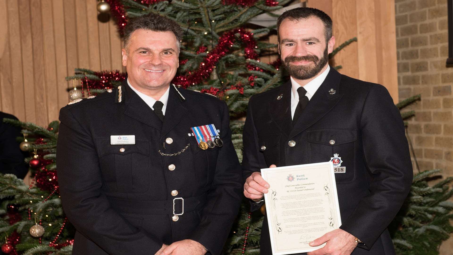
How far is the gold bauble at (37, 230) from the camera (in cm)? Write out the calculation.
Edges: (29, 230), (44, 230)
Real size ≈ 11.9 cm
Apparent size = 44 − 29 = 15 px
Focal length ≈ 430 px
Depth = focal length × real size / apparent size = 430 × 11.9 / 15 = 341.1 cm
